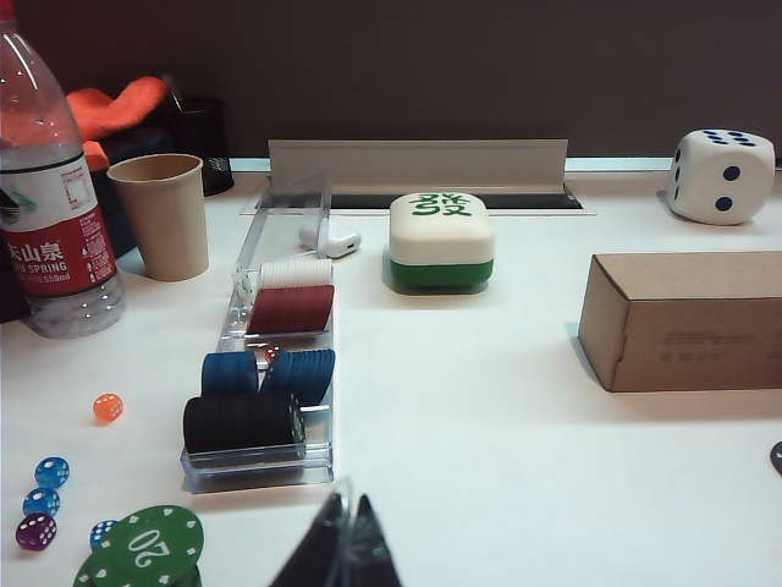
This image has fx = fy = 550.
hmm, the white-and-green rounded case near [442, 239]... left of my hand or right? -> right
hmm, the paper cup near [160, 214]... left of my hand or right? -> left
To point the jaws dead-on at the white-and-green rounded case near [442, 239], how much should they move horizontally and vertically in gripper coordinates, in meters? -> 0.039 meters to the right; 0.092 meters down
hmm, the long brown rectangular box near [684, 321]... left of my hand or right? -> right
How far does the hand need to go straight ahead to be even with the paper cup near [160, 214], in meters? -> 0.357 meters
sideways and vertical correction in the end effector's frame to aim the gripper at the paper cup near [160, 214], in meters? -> 0.188 meters to the left; 0.081 meters down
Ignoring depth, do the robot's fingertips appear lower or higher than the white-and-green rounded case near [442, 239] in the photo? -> lower
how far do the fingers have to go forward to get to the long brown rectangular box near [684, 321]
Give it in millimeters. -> 217 millimeters
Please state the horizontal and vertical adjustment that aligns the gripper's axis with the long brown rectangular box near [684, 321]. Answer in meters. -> 0.174 meters to the right; 0.093 meters down
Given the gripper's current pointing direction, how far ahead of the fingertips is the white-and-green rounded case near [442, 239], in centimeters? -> 33.6 centimeters
